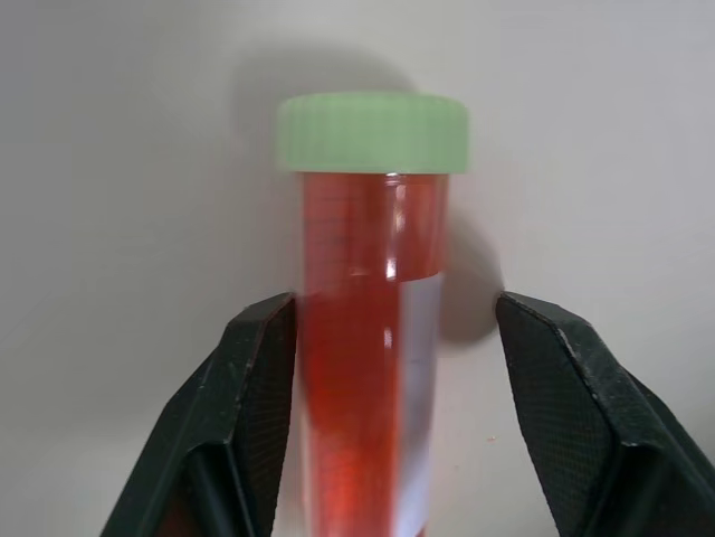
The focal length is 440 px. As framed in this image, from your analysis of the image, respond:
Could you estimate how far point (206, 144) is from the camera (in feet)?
0.304

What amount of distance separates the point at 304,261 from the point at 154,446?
4.3 cm

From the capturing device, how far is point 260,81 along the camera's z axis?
90mm

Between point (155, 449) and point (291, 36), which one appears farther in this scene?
point (291, 36)

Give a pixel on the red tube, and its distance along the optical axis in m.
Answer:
[369,337], 0.086 m

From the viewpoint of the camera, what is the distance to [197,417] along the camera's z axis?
6.2 centimetres

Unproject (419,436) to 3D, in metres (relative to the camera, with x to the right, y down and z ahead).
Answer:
(0.014, 0.036, 0.096)

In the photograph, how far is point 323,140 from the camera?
0.075 m

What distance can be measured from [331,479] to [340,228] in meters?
0.056

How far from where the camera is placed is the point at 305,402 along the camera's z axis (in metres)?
0.099

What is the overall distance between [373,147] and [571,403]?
0.051m

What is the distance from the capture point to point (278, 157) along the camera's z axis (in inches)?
3.45

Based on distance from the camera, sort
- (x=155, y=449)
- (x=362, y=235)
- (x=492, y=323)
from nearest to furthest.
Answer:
(x=155, y=449) → (x=362, y=235) → (x=492, y=323)

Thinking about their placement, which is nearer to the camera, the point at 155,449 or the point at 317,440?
the point at 155,449

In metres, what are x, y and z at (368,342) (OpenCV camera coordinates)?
(0.002, 0.014, 0.086)

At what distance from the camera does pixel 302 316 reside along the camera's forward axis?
94 mm

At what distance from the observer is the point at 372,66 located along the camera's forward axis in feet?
0.291

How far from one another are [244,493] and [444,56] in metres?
0.086
